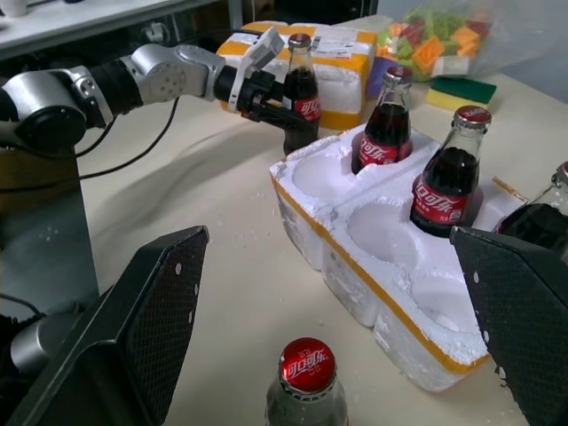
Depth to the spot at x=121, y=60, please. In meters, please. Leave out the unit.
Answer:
0.40
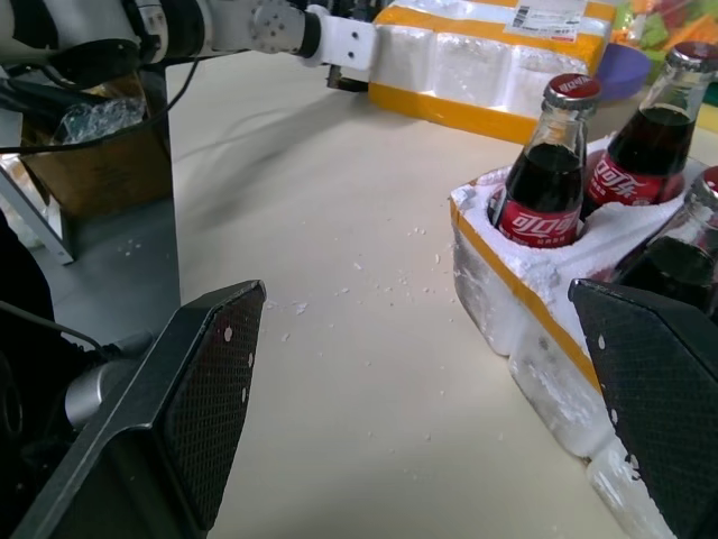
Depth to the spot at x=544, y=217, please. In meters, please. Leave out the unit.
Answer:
0.27
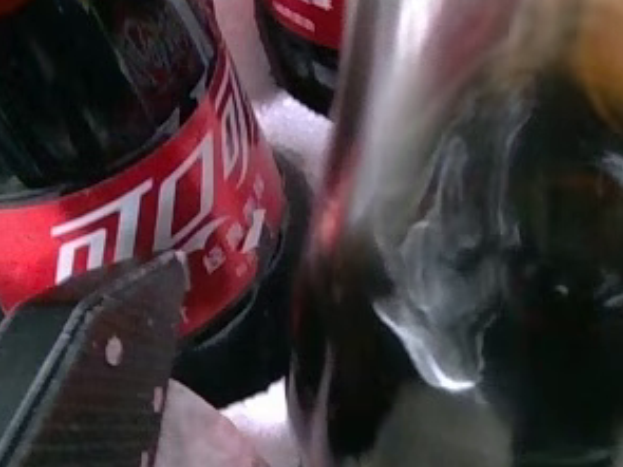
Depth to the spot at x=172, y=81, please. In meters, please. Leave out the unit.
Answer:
0.11
